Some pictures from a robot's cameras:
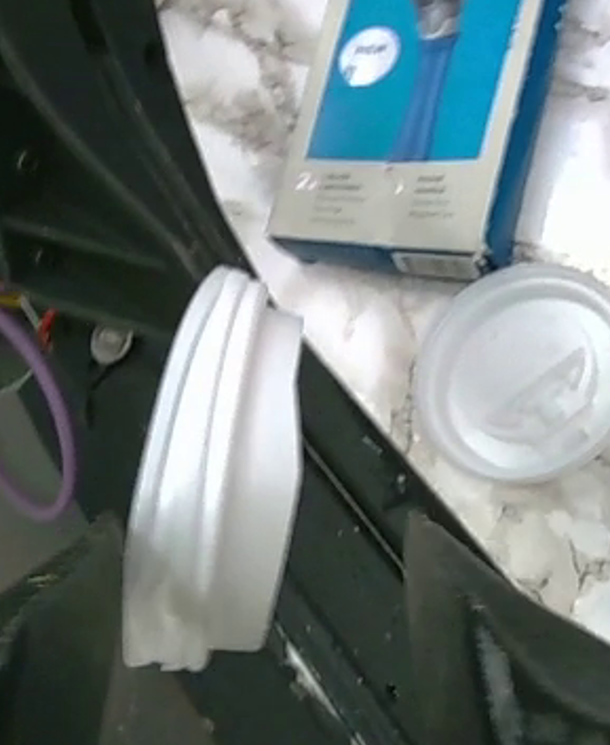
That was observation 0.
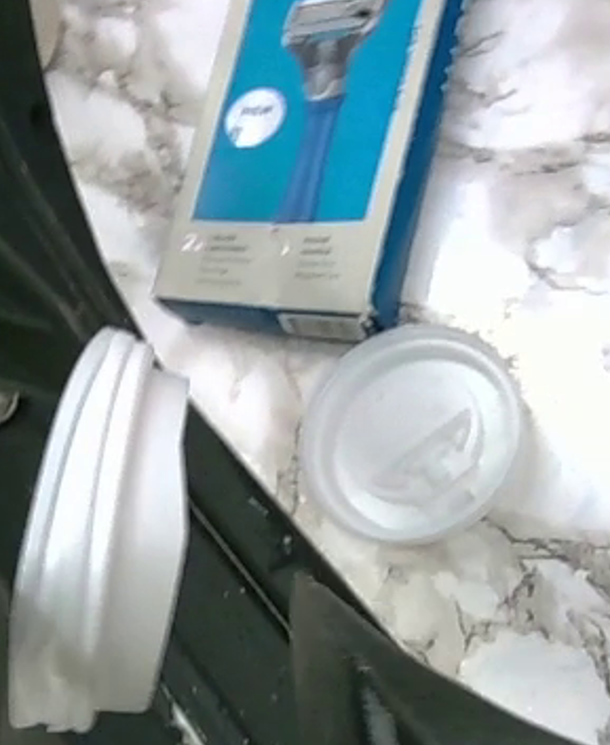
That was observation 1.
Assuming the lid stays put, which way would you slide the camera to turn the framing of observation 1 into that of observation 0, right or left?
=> left
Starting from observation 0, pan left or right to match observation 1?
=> right
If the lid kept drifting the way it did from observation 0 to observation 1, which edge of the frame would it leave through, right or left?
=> left
